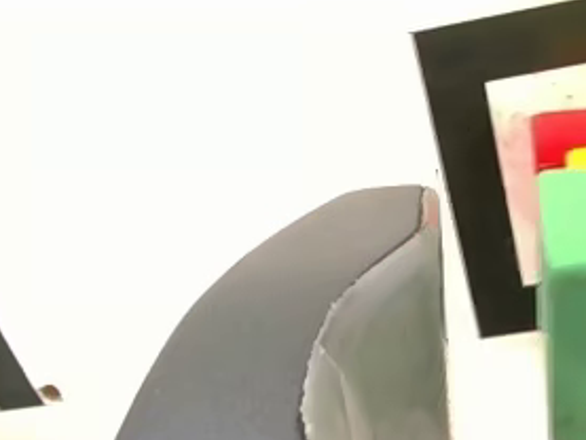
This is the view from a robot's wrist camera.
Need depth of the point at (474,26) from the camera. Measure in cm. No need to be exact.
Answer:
About 23 cm.
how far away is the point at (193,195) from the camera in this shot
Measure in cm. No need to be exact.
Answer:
About 28 cm.
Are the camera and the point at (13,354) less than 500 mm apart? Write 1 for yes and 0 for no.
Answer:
1
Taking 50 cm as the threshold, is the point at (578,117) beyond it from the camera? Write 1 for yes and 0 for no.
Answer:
0
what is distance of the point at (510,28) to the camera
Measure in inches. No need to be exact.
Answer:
About 9 in.
